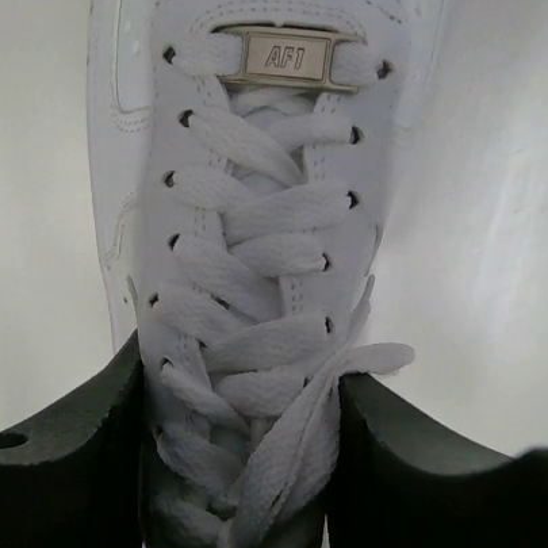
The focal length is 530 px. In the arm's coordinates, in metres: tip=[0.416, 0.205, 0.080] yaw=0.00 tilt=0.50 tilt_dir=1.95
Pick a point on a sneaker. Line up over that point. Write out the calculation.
Sneaker: at (256, 79)
Where the gripper would land: (276, 261)
Error right in the image ≈ 0.008 m, after correcting for the viewing angle (in raw pixels, the point is left of the landing spot)
Error up in the image ≈ 0.071 m
Image right, in the arm's axes = (cos(yaw), sin(yaw)) = (cos(0.00), sin(0.00)) = (1.000, 0.000)
Image up, in the arm's axes = (-sin(yaw), cos(yaw)) = (0.000, 1.000)
Move = error right × image right + error up × image up = 0.008 × (1.000, 0.000) + 0.071 × (0.000, 1.000) = (0.008, 0.071) m
Target = tip + move = (0.416, 0.205) + (0.008, 0.071) = (0.424, 0.276) m
Distance to move = √(0.008² + 0.071²) = 0.071 m
Lined up before moving (within 0.02 m)? 0.071 ≥ 0.02, so no
